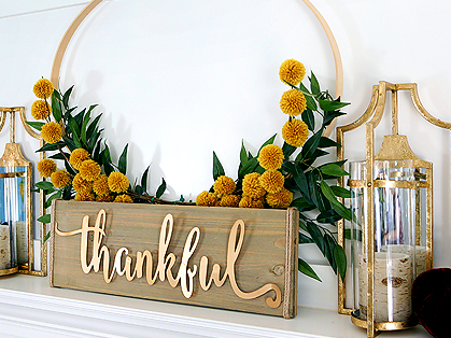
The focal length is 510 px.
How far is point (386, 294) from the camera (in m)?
0.880
